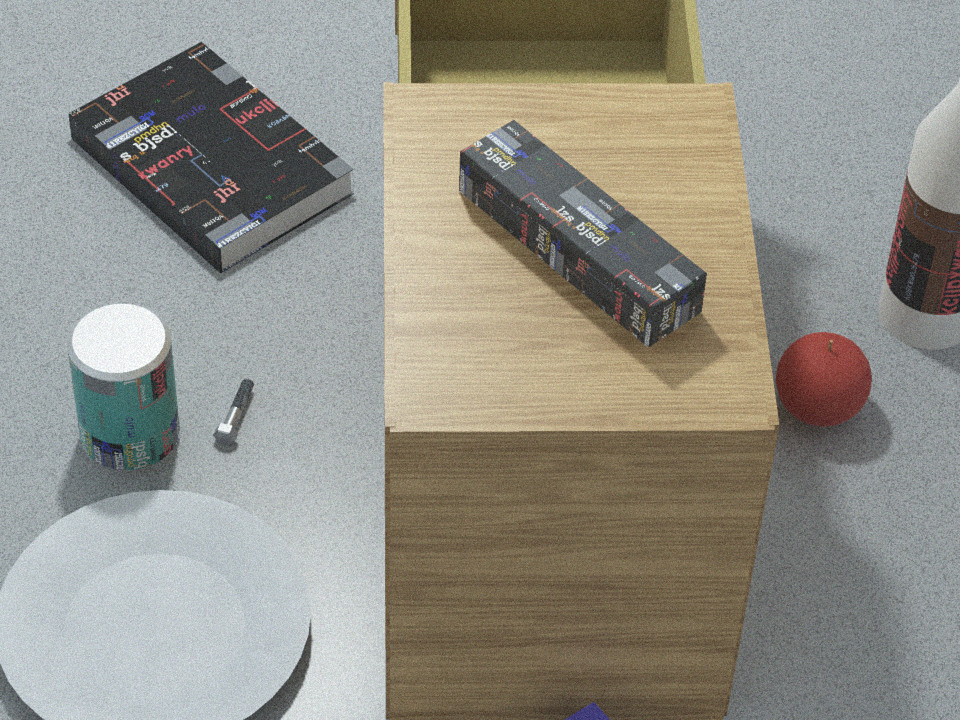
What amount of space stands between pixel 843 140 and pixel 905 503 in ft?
1.266

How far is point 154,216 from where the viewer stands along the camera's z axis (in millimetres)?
2043

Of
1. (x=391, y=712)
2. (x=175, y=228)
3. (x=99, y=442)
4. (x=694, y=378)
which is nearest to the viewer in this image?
(x=694, y=378)

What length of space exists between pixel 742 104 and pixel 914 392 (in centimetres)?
33.8

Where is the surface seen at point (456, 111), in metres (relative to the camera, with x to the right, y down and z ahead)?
(-0.016, -0.165, 1.678)

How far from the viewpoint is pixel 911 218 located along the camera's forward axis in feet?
6.196

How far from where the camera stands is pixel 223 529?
5.969 feet

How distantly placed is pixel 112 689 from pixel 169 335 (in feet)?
0.847

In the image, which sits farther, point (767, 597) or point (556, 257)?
point (767, 597)

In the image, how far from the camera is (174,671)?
5.737ft

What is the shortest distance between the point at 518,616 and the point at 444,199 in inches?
10.80

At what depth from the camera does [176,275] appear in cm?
200.0

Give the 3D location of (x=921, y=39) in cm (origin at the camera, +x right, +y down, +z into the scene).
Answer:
(38.6, -28.0, 221.0)

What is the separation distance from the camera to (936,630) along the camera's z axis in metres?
1.794

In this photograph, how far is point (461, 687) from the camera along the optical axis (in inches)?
66.94

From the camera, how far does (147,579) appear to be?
1.800 m

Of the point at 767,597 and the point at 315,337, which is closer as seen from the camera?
the point at 767,597
